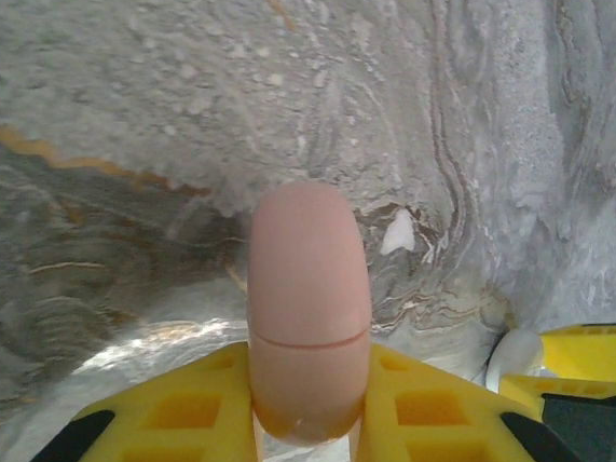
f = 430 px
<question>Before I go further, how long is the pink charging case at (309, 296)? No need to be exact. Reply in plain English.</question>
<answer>The longest measurement of the pink charging case at (309, 296) is around 4 cm.</answer>
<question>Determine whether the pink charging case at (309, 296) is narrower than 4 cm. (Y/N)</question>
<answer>Y</answer>
